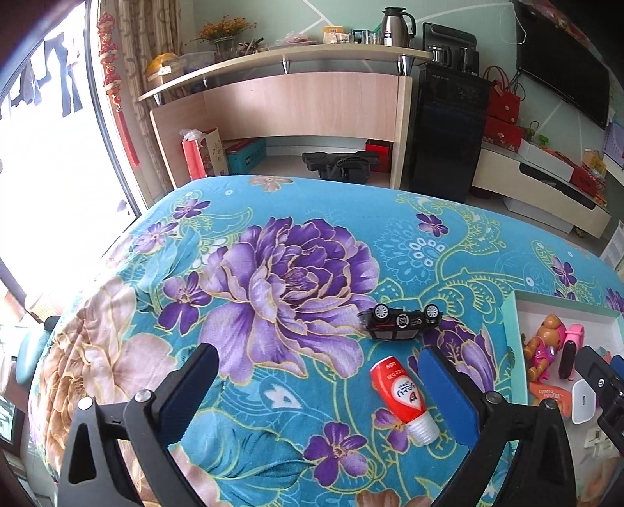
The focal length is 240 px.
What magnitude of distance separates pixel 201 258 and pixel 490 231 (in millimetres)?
390

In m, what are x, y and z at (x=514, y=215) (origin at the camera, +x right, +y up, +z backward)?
(1.208, 0.367, -1.054)

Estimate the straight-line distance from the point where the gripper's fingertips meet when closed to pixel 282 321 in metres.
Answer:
0.09

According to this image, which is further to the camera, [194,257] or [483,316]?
[194,257]

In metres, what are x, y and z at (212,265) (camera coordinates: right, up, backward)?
(-0.118, 0.011, -0.254)

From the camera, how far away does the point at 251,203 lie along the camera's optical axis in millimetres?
339

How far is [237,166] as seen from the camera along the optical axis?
4.274 feet

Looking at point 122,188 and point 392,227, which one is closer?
point 392,227

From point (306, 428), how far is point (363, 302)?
0.401ft

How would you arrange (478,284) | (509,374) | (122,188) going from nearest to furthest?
(509,374) < (478,284) < (122,188)

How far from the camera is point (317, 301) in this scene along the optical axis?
223 millimetres

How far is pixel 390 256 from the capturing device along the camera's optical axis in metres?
0.25

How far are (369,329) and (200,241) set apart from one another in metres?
0.24

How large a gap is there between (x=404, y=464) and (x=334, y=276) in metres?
0.18

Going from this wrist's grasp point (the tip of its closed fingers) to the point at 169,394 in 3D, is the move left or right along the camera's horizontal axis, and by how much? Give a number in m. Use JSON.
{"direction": "left", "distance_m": 0.052}

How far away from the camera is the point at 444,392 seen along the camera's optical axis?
80mm

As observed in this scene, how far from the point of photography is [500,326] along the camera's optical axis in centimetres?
19.0

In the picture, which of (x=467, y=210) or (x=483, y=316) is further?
(x=467, y=210)

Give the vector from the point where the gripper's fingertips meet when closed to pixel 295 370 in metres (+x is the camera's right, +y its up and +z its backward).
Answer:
(-0.016, -0.041, -0.049)

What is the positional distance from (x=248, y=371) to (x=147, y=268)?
0.20 meters

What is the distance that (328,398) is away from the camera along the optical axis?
0.532 ft

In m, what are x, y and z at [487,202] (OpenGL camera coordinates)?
(1.008, 0.427, -1.107)

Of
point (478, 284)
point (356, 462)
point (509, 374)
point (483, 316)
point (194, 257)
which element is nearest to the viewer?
point (356, 462)

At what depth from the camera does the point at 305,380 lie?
0.568 feet

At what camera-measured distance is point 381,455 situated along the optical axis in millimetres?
130

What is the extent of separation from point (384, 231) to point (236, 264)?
179 mm

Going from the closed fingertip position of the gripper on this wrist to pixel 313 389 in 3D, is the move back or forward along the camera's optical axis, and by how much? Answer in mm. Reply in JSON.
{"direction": "forward", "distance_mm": 37}
